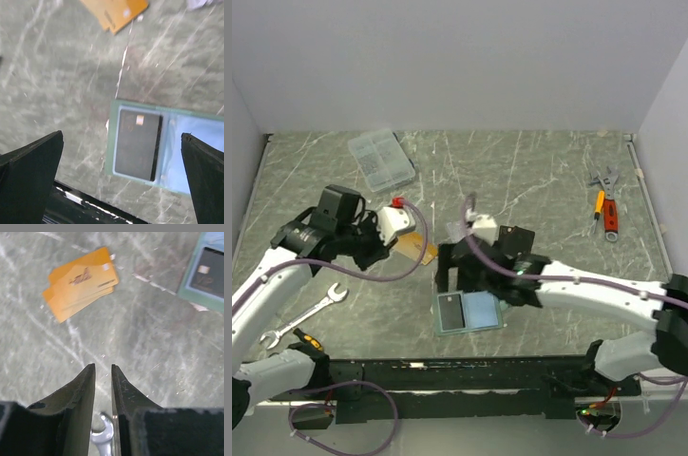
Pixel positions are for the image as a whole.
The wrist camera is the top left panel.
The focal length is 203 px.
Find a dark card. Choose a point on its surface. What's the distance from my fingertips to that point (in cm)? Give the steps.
Where the fingertips would meet: pixel (120, 136), depth: about 14.9 cm
Dark card: pixel (136, 144), depth: about 26.2 cm
Ahead = object depth - fingertip depth = 26.2 - 14.9 = 11.3 cm
Right of the fingertips: about 1.7 cm
Down from the fingertips: about 2.5 cm
Straight-line distance = sqrt(ahead^2 + right^2 + down^2) = sqrt(11.3^2 + 1.7^2 + 2.5^2) = 11.7 cm
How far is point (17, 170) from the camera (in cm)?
8.9
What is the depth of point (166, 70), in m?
0.241
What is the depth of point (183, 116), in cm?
23.9
